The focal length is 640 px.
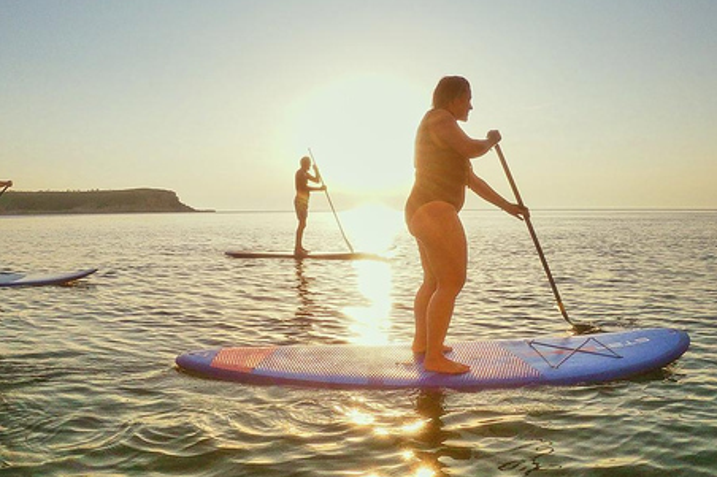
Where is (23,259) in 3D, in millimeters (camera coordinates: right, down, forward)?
(-13988, 833, 26652)

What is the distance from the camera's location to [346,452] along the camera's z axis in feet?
16.8

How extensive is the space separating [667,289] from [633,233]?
39061 millimetres

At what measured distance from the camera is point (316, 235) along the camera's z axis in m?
56.7

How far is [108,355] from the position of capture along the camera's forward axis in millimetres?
8384

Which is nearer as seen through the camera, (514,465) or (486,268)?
(514,465)

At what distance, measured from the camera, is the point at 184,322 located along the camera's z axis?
11.0 metres

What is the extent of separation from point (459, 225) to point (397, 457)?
2570 mm

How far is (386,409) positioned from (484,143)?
2.74 metres

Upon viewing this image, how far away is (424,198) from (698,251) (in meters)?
28.4

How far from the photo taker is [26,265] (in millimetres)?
23552

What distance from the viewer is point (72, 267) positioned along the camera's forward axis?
22.8 meters

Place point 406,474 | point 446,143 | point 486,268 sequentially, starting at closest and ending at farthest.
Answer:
1. point 406,474
2. point 446,143
3. point 486,268

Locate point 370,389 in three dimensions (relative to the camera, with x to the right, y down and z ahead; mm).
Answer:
(117, 1523, 6758)

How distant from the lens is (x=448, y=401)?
6.44m

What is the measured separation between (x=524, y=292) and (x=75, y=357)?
1025 centimetres

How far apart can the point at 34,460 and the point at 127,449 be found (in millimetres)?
664

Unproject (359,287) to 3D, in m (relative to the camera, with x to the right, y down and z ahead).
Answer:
(0.01, 1.22, 16.53)

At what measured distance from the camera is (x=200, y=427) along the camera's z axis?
5.69 meters

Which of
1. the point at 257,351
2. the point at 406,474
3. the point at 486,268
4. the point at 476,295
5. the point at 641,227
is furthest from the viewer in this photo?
the point at 641,227

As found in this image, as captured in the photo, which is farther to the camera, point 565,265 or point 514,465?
point 565,265

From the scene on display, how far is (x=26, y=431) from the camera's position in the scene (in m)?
5.54
